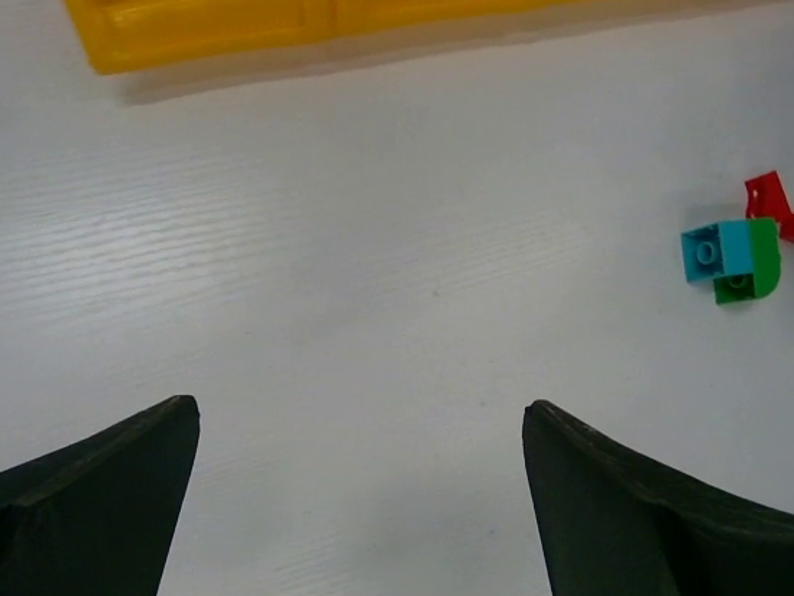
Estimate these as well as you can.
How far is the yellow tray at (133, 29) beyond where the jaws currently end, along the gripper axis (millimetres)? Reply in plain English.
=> The forward offset of the yellow tray at (133, 29) from the gripper's fingertips along the gripper's pointing direction is 194 mm.
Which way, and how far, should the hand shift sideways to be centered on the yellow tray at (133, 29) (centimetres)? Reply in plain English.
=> Lining my fingers up with the yellow tray at (133, 29) takes a sideways move of 10.8 cm to the left.
